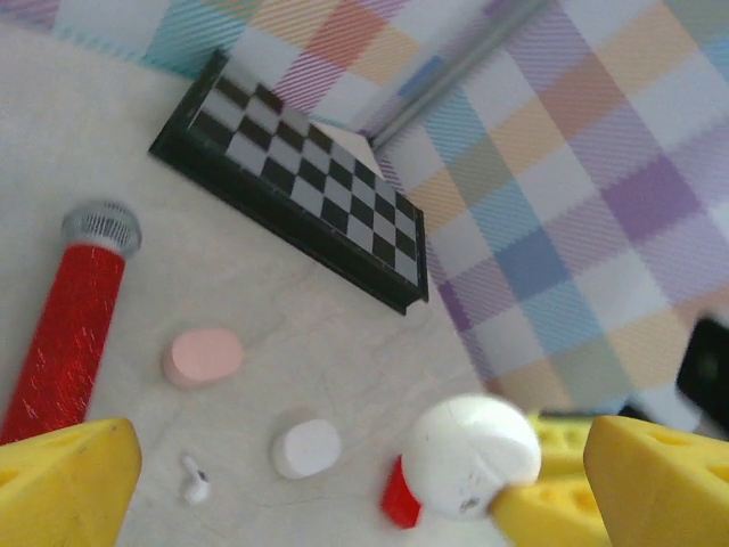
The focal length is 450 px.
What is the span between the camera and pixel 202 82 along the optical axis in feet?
1.530

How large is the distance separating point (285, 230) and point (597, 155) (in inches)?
17.59

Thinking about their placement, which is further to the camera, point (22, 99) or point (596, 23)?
point (596, 23)

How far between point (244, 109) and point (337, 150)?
14.3 cm

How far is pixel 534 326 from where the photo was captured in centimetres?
67.8

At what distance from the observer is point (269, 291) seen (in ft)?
1.468

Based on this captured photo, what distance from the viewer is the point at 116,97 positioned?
0.432 m

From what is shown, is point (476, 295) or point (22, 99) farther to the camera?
point (476, 295)

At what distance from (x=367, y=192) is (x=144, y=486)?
423 millimetres

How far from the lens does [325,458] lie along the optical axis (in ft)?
1.201

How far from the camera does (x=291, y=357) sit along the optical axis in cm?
42.7

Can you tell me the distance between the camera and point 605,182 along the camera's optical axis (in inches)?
24.11

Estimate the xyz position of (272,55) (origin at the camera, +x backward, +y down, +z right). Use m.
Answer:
(-0.573, -0.283, -0.110)

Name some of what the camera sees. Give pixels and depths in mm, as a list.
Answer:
- smaller white case [309, 448]: 360 mm
- red microphone [68, 331]: 266 mm
- table [80, 149]: 377 mm
- pink case [203, 357]: 336 mm

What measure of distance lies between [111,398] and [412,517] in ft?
0.907

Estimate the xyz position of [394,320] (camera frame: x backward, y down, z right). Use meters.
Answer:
(-0.572, 0.058, 0.047)

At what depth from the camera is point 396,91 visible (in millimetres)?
751

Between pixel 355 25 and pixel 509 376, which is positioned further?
pixel 509 376
